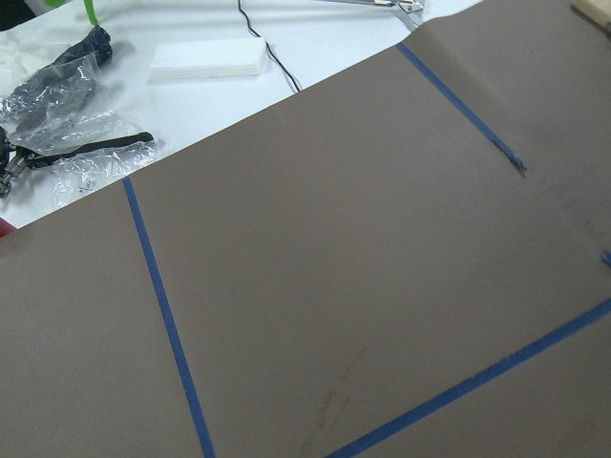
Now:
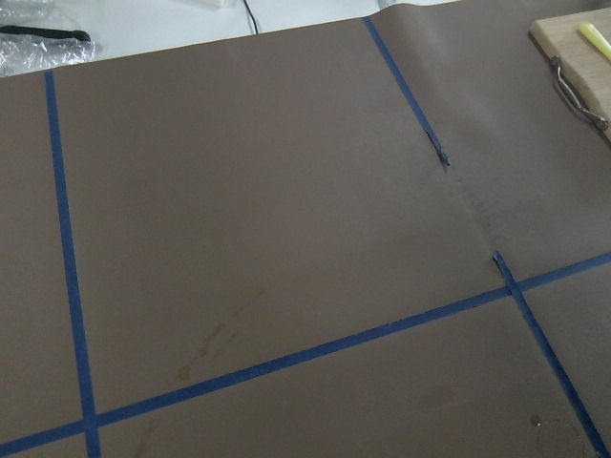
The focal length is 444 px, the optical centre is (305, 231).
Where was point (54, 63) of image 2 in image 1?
[128, 168]
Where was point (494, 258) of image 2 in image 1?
[604, 259]
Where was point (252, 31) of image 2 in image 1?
[294, 90]
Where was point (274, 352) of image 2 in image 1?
[390, 408]
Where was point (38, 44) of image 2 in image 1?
[111, 154]
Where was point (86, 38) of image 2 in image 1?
[149, 138]
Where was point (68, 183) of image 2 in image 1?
[162, 279]
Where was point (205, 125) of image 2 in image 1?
[271, 193]
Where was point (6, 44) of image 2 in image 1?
[84, 162]
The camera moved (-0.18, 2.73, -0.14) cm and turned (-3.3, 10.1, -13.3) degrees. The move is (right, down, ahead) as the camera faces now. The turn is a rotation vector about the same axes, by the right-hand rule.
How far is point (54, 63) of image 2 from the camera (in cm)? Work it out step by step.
Same point in image 1: (128, 168)
Lens distortion: small
Corrected for the turn = (128, 168) rotated by (3.3, -10.1, 13.3) degrees = (52, 82)
Parallax in y = 82 - 63 = 19 px
Pixels from centre = 82 - 231 = -149 px
Depth = (focal length × move down - pixels from centre × move ahead) / parallax = (444 × 2.73 - (-149) × (-0.14)) / 19 = (1212.12 - 20.86) / 19 = 1191.26 / 19 = 62.7 cm
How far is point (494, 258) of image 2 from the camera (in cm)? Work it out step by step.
Same point in image 1: (604, 259)
Lens distortion: small
Corrected for the turn = (604, 259) rotated by (3.3, -10.1, 13.3) degrees = (491, 285)
Parallax in y = 285 - 258 = 27 px
Pixels from centre = 285 - 231 = 54 px
Depth = (focal length × move down - pixels from centre × move ahead) / parallax = (444 × 2.73 - 54 × (-0.14)) / 27 = (1212.12 - (-7.56)) / 27 = 1219.68 / 27 = 45.2 cm
